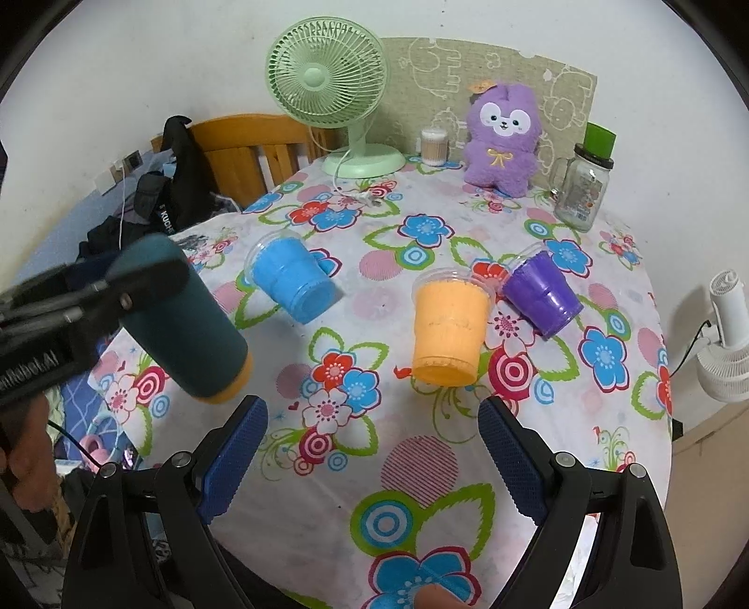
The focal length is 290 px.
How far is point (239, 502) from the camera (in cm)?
18.5
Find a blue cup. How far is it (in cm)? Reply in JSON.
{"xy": [293, 281], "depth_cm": 26.3}
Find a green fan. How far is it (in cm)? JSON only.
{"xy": [328, 80], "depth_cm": 32.5}
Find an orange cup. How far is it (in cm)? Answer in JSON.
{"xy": [450, 328], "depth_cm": 21.3}
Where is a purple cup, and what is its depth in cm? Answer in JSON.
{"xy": [543, 293], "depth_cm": 23.9}
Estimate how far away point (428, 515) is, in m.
0.18
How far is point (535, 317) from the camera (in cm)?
25.2
